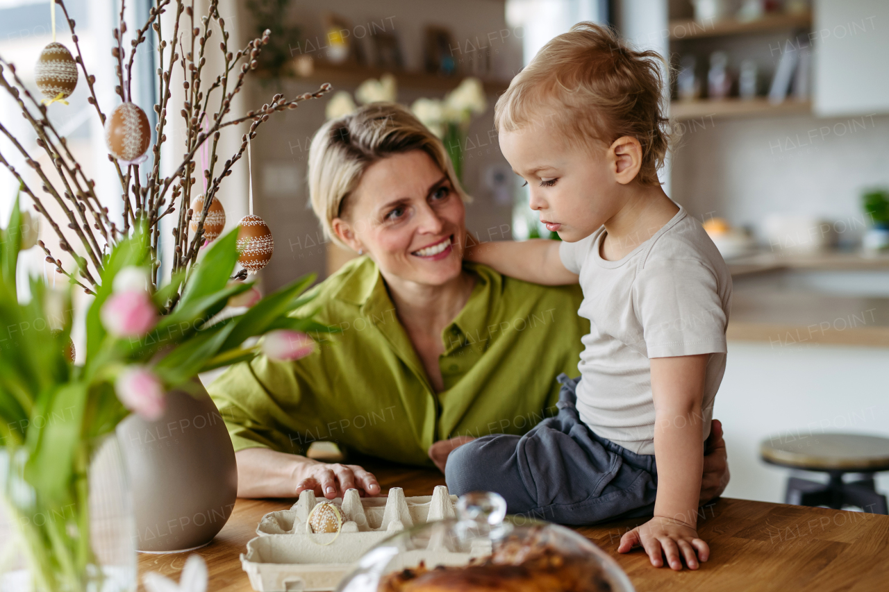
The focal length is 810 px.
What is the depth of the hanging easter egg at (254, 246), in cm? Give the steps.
Endpoints: (257, 215), (250, 271)
Real size ≈ 7.5 cm
Size in pixels = √((257 − 250)² + (271 − 215)²) = 56 px
Depth = focal length × real size ÷ size in pixels = 810 × 7.5 ÷ 56 = 108.5 cm
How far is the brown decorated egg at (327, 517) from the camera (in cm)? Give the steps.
Endpoints: (308, 517), (342, 517)
Real size ≈ 4.0 cm
Size in pixels = 342 − 308 = 34 px
Depth = focal length × real size ÷ size in pixels = 810 × 4.0 ÷ 34 = 95.3 cm
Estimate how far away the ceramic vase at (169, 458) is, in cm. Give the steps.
Endpoints: (167, 393), (194, 548)
Real size ≈ 18.9 cm
Size in pixels = √((194 − 167)² + (548 − 393)²) = 157 px
Depth = focal length × real size ÷ size in pixels = 810 × 18.9 ÷ 157 = 97.5 cm
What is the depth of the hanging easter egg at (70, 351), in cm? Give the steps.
Endpoints: (71, 338), (72, 363)
Real size ≈ 3.0 cm
Size in pixels = √((72 − 71)² + (363 − 338)²) = 25 px
Depth = focal length × real size ÷ size in pixels = 810 × 3.0 ÷ 25 = 97.2 cm
